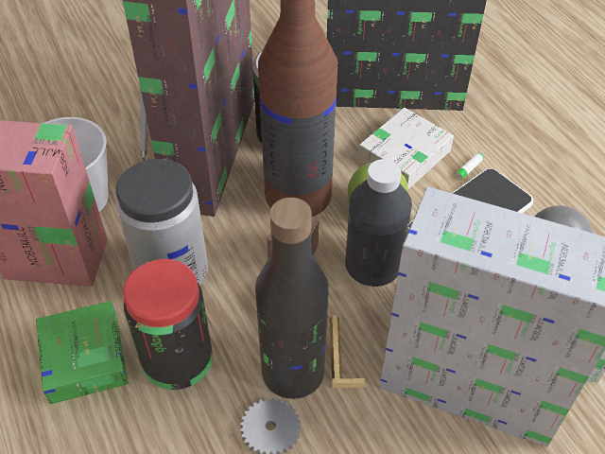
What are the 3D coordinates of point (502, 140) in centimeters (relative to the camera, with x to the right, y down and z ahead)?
(24.1, -10.4, 94.0)

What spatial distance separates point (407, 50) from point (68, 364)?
50.9 cm

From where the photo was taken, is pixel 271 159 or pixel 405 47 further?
pixel 405 47

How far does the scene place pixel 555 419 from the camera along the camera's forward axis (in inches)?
25.80

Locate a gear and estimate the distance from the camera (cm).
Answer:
(265, 418), 70.3 cm

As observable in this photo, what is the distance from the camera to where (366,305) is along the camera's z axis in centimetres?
78.9

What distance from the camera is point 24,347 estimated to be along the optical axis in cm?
75.7

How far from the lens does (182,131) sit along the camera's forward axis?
76.8 cm

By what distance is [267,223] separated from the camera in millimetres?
857

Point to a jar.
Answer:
[168,323]

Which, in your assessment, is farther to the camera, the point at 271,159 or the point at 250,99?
the point at 250,99

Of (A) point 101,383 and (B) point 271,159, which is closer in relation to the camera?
(A) point 101,383

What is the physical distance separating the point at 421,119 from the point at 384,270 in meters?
0.229

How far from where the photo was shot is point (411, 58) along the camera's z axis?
0.913m

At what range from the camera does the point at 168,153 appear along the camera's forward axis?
0.796 m

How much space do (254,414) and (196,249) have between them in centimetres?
16.7

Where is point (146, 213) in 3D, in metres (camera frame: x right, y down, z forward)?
(-0.137, -0.012, 0.689)

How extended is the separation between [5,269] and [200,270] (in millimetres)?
200

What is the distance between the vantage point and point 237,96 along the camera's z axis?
885mm
